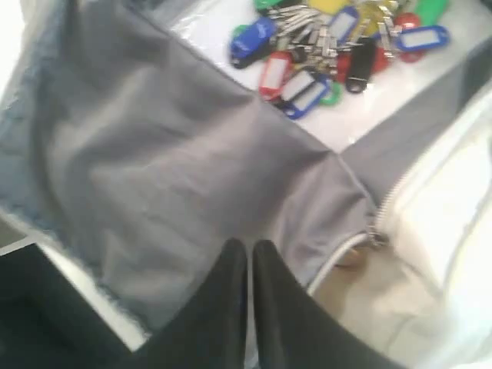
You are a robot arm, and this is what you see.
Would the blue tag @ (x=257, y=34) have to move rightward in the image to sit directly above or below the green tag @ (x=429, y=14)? yes
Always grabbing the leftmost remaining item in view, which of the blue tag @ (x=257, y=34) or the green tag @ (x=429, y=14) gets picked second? the green tag
